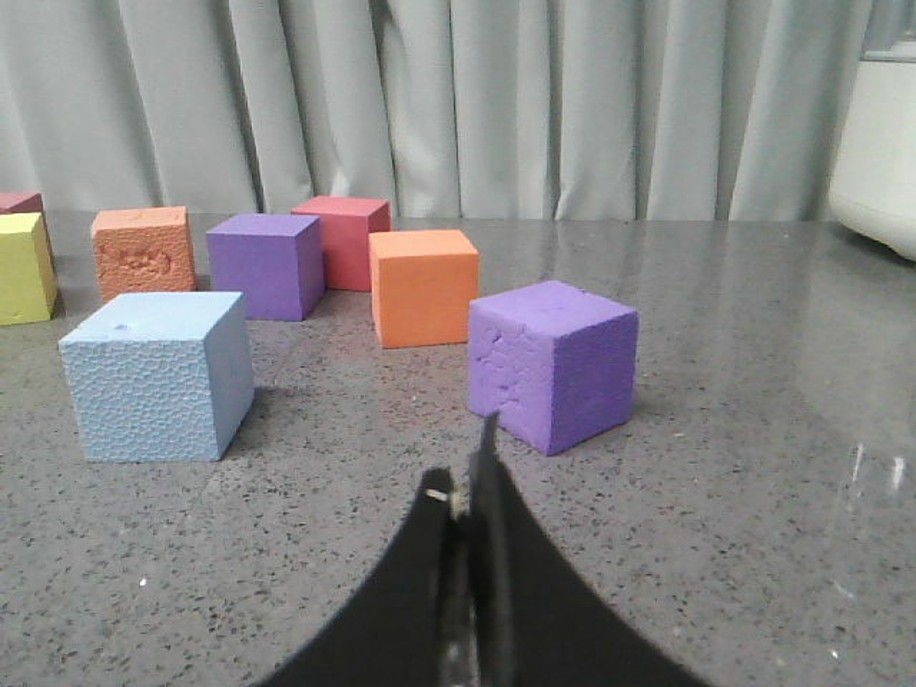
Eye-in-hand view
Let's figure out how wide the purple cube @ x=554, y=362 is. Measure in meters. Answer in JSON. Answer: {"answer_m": 0.08}
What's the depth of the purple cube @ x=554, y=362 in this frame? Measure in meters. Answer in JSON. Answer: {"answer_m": 0.30}
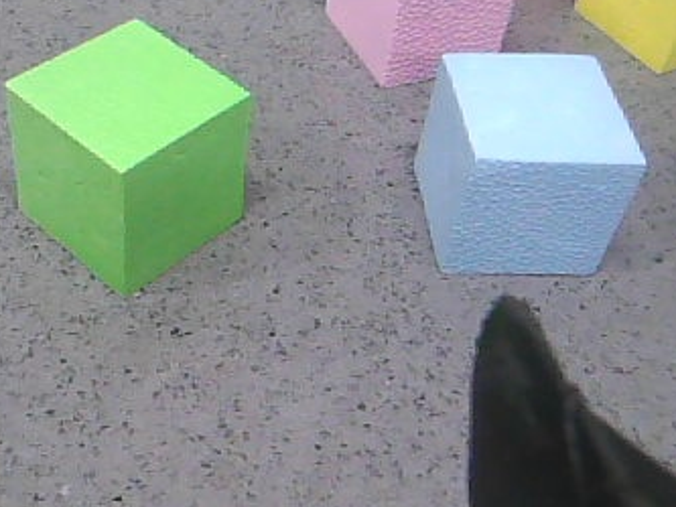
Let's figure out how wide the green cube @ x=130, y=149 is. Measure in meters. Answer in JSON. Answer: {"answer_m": 0.09}
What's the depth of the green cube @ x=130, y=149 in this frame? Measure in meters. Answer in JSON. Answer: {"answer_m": 0.32}
